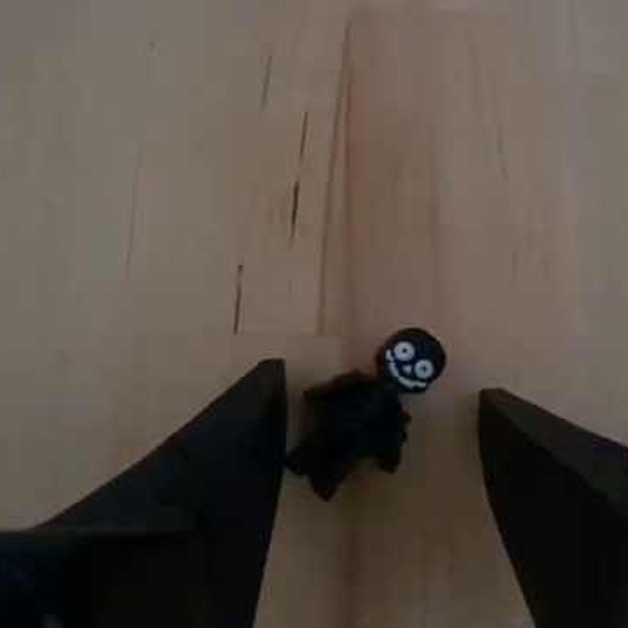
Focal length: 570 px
> Compute the distance from the fingertips to the black trinket at pixel (x=368, y=419).
A) 0.6 inches
B) 1.3 inches
A
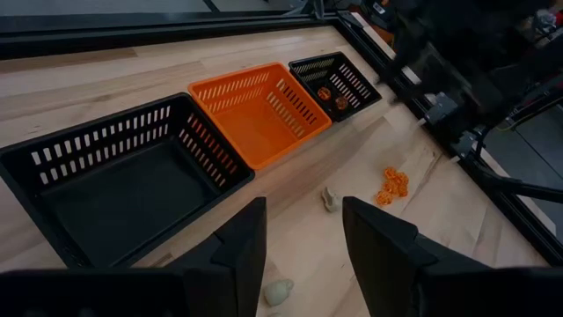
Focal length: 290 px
> Compute the distance from the fingertips to the orange basket at pixel (x=259, y=109).
A) 12.3 inches
B) 8.6 inches
A
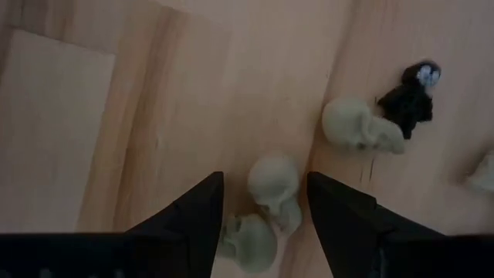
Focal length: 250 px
> Compute the distance from the fingertips to the pale skull at pixel (x=275, y=184).
0.4 inches
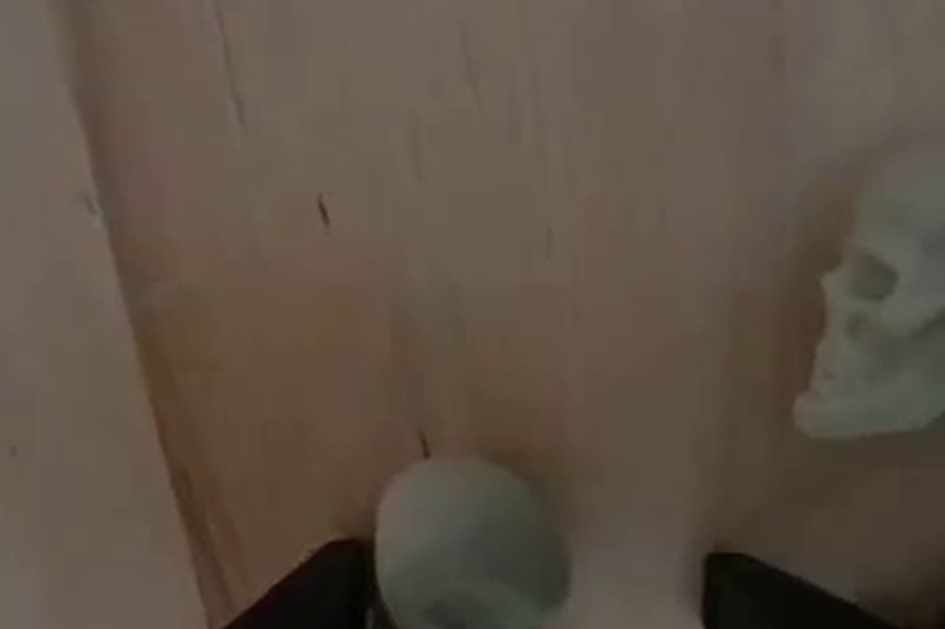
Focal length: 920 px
> Compute the distance from the fingertips to the pale skull at pixel (x=458, y=576).
A) 0.8 inches
B) 1.7 inches
A
